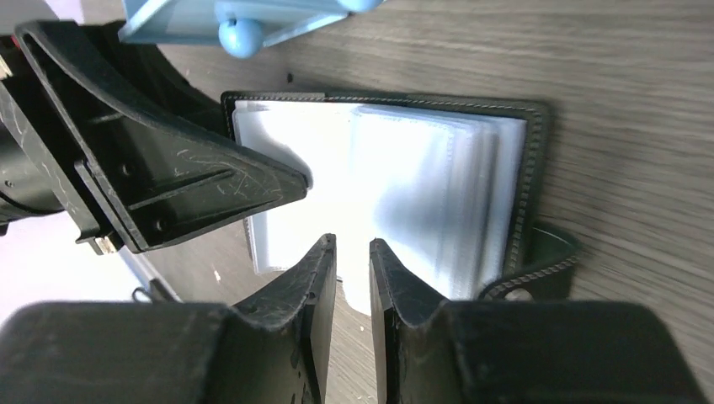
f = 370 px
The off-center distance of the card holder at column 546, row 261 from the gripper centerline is 0.064 metres to the right.
